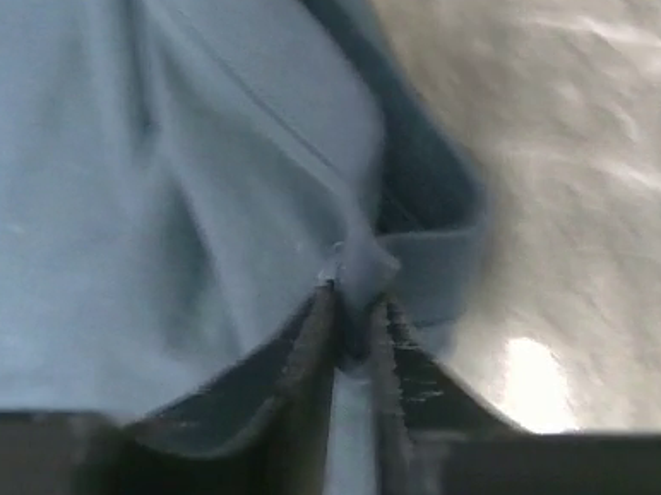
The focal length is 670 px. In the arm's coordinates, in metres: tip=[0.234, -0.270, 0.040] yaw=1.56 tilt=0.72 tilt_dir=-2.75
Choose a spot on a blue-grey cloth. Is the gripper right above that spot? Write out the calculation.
Blue-grey cloth: pixel (129, 125)
Going straight down, the gripper lands at: (391, 271)
Error right in the picture ≈ -0.072 m
Error up in the picture ≈ 0.035 m
Picture right, in the arm's axes = (cos(yaw), sin(yaw)) = (cos(1.56), sin(1.56)) = (0.011, 1.000)
Picture up, in the arm's axes = (-sin(yaw), cos(yaw)) = (-1.000, 0.011)
Move = error right × picture right + error up × picture up = -0.072 × (0.011, 1.000) + 0.035 × (-1.000, 0.011) = (-0.036, -0.072) m
New position = tip + move = (0.234, -0.270) + (-0.036, -0.072) = (0.198, -0.342) m
Distance to move = √((-0.036)² + (-0.072)²) = 0.080 m
Lined up (within 0.02 m)? 0.080 ≥ 0.02, so no
